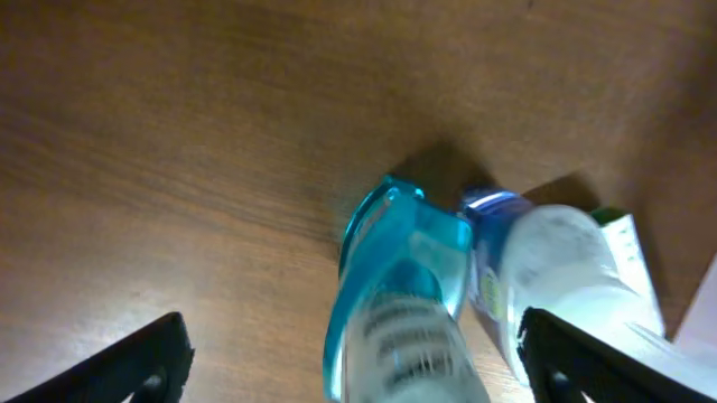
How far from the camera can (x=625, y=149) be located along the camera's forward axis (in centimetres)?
23.8

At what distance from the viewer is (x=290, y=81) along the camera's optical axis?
23.6 cm

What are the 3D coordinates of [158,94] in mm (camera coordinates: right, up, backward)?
(-135, 71, -239)

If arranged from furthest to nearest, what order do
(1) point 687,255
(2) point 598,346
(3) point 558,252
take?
(1) point 687,255, (3) point 558,252, (2) point 598,346

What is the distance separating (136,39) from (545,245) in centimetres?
26.8

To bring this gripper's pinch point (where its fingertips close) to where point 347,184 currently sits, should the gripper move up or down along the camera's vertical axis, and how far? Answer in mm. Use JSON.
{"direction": "up", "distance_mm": 46}

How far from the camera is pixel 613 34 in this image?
0.228m

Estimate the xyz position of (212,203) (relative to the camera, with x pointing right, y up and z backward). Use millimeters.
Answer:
(-103, -1, -249)

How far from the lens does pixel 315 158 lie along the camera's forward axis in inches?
9.57

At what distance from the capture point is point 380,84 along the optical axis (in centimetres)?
23.6

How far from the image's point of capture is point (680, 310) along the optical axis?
25.3 centimetres

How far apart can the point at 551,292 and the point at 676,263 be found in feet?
0.607

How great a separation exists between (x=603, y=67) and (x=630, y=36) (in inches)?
0.96

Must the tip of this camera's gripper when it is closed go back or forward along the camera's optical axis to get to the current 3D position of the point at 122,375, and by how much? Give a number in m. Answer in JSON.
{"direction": "back", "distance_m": 0.026}

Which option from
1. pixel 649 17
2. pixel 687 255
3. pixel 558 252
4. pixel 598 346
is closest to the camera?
pixel 598 346

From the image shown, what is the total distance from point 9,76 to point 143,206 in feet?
0.393

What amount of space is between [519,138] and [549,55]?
0.181 ft

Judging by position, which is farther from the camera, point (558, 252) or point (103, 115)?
point (103, 115)

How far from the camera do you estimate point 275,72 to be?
236mm

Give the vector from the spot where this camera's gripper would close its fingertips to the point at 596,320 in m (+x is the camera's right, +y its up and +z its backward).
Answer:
(0.083, -0.008, -0.030)

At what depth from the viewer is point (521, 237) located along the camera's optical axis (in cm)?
15.2

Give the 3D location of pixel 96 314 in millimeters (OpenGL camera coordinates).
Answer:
(-193, -81, -262)

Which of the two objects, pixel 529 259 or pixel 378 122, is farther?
pixel 378 122

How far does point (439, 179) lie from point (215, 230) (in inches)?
6.19

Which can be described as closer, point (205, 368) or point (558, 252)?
point (558, 252)

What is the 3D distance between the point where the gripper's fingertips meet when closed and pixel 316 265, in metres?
0.162

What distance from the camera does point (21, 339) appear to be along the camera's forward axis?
26.6cm
